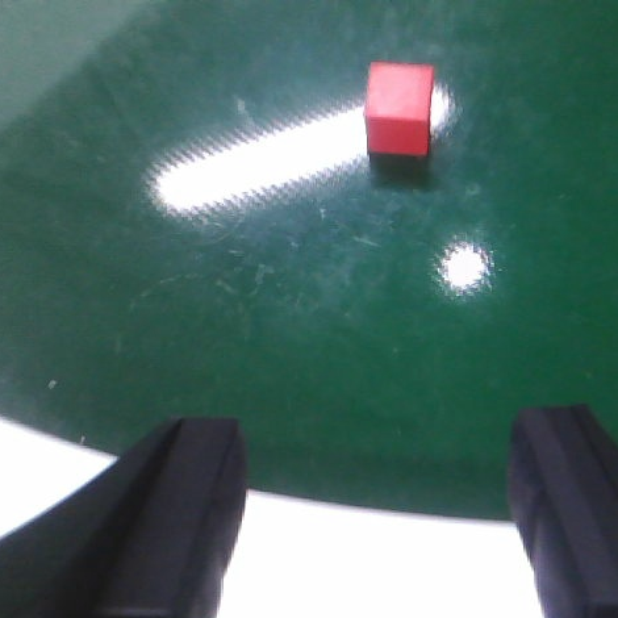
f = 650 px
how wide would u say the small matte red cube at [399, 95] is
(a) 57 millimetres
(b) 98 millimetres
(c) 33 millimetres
(c) 33 millimetres
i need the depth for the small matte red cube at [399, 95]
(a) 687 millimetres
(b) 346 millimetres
(b) 346 millimetres
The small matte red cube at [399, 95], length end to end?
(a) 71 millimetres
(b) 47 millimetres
(b) 47 millimetres
